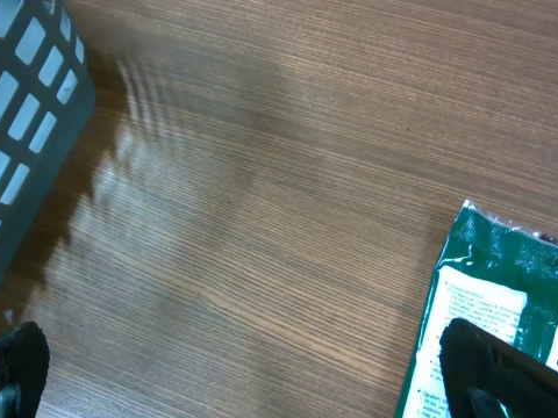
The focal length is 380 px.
(1) Tell me how far into the scene pixel (380, 20) sits, measured from the camera. Tell me briefly.
Solution: Depth: 30.9cm.
(2) Depth to pixel (367, 343), please. Answer in a sentence.
Solution: The depth is 24.9cm.
(3) Could you tell me how far apart pixel (271, 156) and pixel (28, 370) really are? Answer in a sentence.
Solution: It comes to 22.1cm.
(4) How far is pixel (264, 96) from where the picture was taken? Answer in a sentence.
Solution: Pixel (264, 96) sits about 29.2cm away.
(5) is pixel (271, 156) further away than 20cm from cam
(Y/N)
Solution: Y
(6) quick check: pixel (300, 187) or pixel (28, 370) closer to cam? Answer in a sentence.
Solution: The closer one is pixel (28, 370).
